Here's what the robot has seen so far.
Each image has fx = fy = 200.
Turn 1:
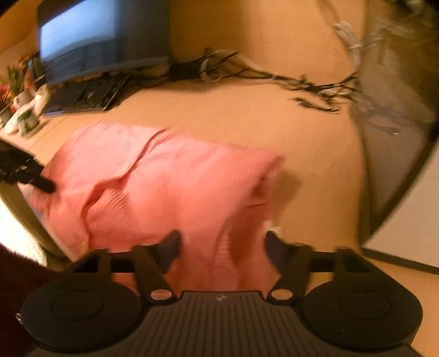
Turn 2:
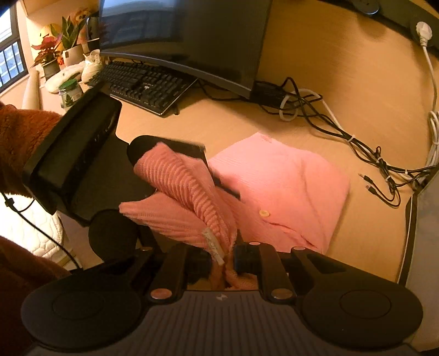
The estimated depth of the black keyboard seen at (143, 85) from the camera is 45.5 cm.
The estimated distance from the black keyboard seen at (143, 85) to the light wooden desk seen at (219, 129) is 25.0 cm.
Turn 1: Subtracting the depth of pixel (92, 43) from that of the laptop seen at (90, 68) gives 6.1 cm.
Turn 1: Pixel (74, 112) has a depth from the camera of 45.4 cm.
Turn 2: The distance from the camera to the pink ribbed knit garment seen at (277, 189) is 29.1 cm.
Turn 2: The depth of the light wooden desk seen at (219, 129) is 40.1 cm.
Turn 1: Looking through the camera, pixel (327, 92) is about 39.9 cm away.
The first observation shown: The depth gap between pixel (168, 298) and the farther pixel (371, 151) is 16.9 cm.
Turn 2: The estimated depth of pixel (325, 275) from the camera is 6.1 cm.
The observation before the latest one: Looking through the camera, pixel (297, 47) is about 38.8 cm away.
